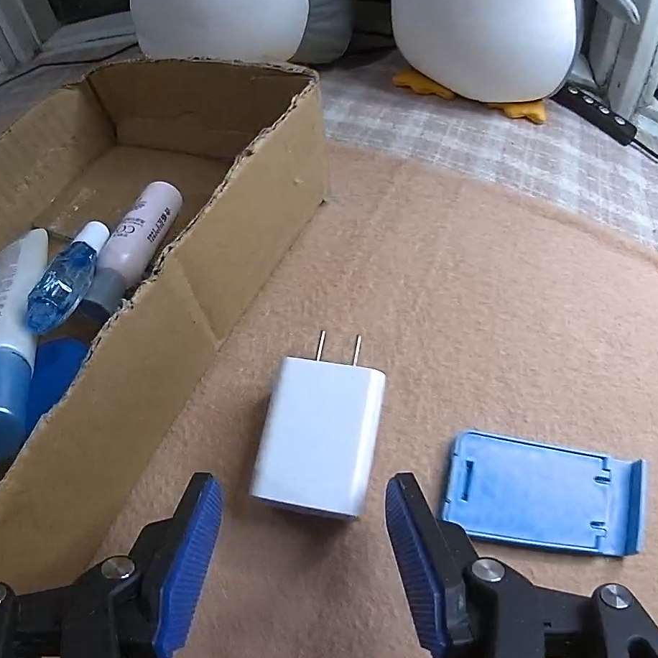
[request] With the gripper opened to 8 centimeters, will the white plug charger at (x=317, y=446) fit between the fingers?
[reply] Yes
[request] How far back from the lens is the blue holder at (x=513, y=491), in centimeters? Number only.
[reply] 13.3
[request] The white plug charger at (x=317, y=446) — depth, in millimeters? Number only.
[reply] 130
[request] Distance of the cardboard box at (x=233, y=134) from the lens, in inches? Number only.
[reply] 8.0
